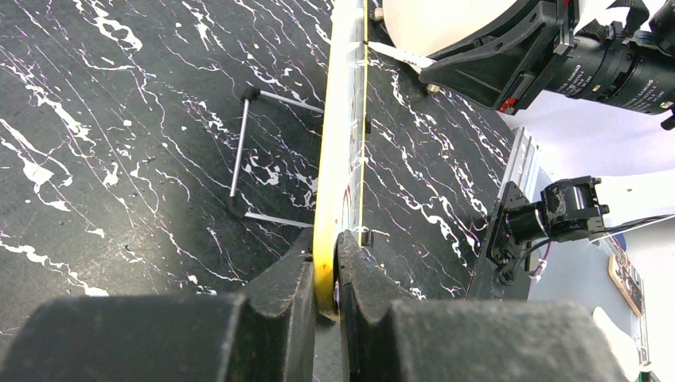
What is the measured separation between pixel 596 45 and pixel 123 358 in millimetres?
364

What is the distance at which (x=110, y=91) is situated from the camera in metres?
0.31

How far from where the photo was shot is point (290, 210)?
0.38 metres

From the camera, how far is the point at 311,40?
18.95 inches

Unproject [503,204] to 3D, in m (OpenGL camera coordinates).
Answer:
(0.312, -0.019, -0.620)

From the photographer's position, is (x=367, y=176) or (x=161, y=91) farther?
(x=367, y=176)

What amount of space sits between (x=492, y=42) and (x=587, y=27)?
0.232 ft

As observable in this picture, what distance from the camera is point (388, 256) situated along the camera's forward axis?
0.43 meters

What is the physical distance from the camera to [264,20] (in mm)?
444

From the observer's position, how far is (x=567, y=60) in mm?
277

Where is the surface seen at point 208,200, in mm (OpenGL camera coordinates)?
(-118, -5, -329)

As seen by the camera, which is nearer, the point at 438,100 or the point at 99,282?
the point at 99,282

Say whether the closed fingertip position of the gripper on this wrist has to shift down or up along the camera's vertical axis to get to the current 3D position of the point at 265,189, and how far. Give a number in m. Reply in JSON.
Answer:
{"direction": "up", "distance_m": 0.024}

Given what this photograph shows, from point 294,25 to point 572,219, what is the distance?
0.49 m

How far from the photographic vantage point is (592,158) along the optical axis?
0.76 meters

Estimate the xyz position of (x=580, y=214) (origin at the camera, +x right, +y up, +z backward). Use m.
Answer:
(0.361, -0.029, -0.492)

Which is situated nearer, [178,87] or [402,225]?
[178,87]

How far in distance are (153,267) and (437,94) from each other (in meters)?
0.54

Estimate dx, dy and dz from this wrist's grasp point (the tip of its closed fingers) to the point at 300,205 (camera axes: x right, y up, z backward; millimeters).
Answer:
(-32, 5, -236)

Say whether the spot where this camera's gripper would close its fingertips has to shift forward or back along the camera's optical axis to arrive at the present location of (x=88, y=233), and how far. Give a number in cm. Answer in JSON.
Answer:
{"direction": "forward", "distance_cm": 11.8}

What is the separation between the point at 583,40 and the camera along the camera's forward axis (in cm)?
27.5

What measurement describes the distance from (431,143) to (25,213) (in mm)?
513

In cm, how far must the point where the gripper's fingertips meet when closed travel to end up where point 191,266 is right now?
20.1

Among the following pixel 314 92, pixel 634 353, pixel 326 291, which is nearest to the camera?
pixel 326 291

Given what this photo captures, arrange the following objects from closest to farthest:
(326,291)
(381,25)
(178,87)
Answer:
(326,291) → (178,87) → (381,25)

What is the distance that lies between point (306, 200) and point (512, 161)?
52.1cm

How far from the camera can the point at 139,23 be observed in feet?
1.13
